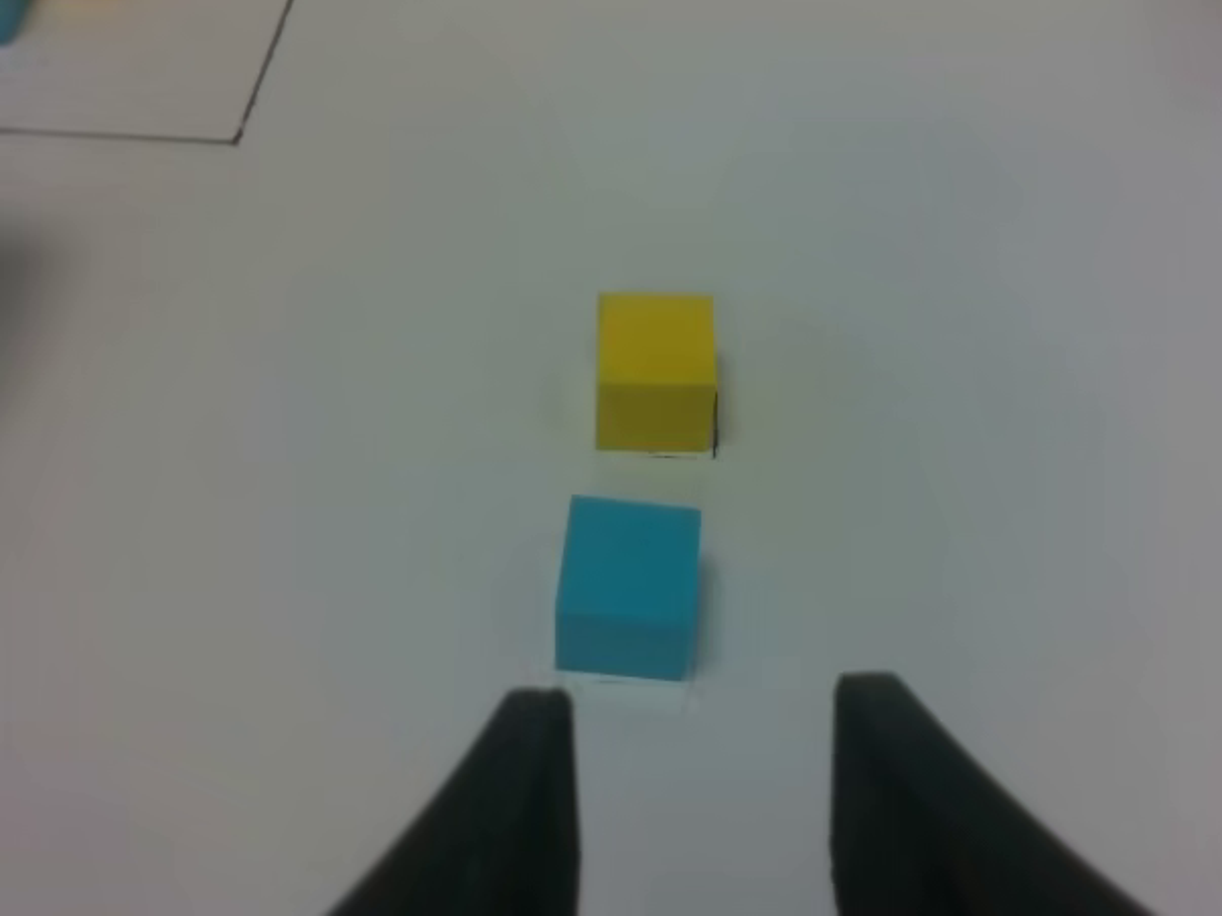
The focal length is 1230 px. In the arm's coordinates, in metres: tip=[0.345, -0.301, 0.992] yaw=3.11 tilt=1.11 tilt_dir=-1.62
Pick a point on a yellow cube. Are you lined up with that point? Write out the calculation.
Yellow cube: pixel (653, 373)
Going straight down, the gripper lands: below the picture
Error right in the picture ≈ 0.013 m
Error up in the picture ≈ 0.229 m
Picture right, in the arm's axes = (cos(yaw), sin(yaw)) = (cos(3.11), sin(3.11)) = (-1.000, 0.032)
Picture up, in the arm's axes = (-sin(yaw), cos(yaw)) = (-0.032, -1.000)
Move = error right × picture right + error up × picture up = 0.013 × (-1.000, 0.032) + 0.229 × (-0.032, -1.000) = (-0.020, -0.229) m
New position = tip + move = (0.345, -0.301) + (-0.020, -0.229) = (0.325, -0.530) m
Length of the move = √((-0.020)² + (-0.229)²) = 0.230 m
Lined up (within 0.02 m)? 0.230 ≥ 0.02, so no
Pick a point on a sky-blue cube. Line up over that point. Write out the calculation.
Sky-blue cube: pixel (631, 586)
Going straight down, the gripper lands: below the picture
Error right in the picture ≈ 0.004 m
Error up in the picture ≈ 0.148 m
Picture right, in the arm's axes = (cos(yaw), sin(yaw)) = (cos(3.11), sin(3.11)) = (-1.000, 0.032)
Picture up, in the arm's axes = (-sin(yaw), cos(yaw)) = (-0.032, -1.000)
Move = error right × picture right + error up × picture up = 0.004 × (-1.000, 0.032) + 0.148 × (-0.032, -1.000) = (-0.009, -0.148) m
New position = tip + move = (0.345, -0.301) + (-0.009, -0.148) = (0.336, -0.449) m
Length of the move = √((-0.009)² + (-0.148)²) = 0.148 m
Lined up before the move (within 0.02 m)? 0.148 ≥ 0.02, so no
